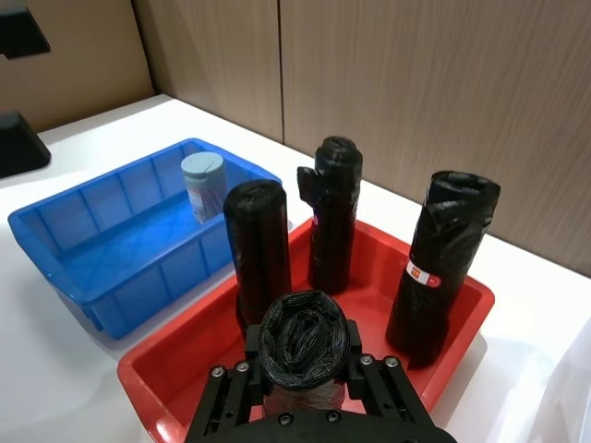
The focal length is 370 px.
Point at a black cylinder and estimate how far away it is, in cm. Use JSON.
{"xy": [255, 211], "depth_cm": 22.8}
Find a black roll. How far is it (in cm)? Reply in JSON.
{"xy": [460, 200], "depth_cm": 23.5}
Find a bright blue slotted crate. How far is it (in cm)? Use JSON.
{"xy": [117, 242], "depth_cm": 43.9}
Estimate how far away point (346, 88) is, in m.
0.490
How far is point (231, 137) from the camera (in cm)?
65.5
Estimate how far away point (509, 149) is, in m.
0.390
